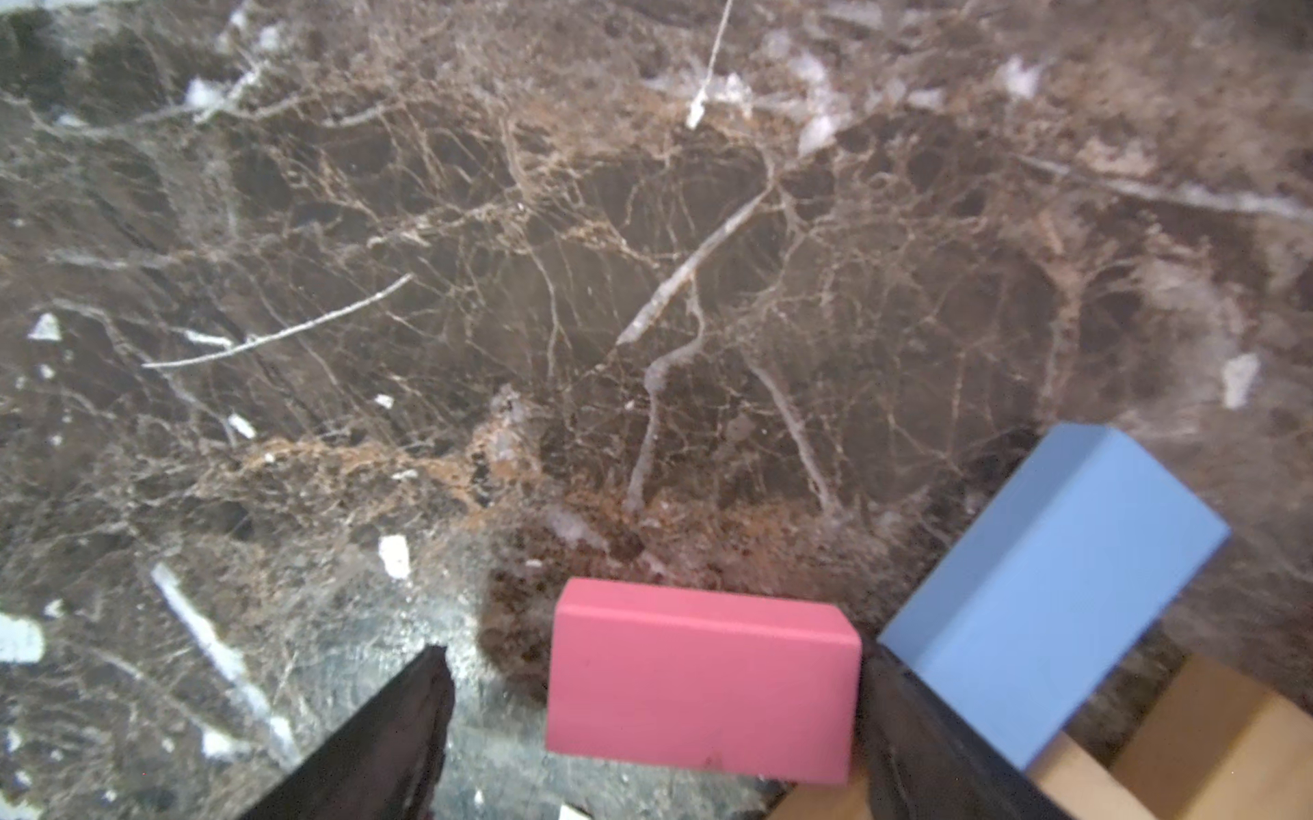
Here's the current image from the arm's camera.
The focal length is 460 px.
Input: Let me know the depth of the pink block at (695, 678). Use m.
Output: 0.089 m.
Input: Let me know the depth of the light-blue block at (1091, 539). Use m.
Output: 0.090 m.
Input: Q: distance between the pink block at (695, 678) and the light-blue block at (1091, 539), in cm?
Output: 8.1 cm.
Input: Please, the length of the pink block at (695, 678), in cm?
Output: 6.0 cm.
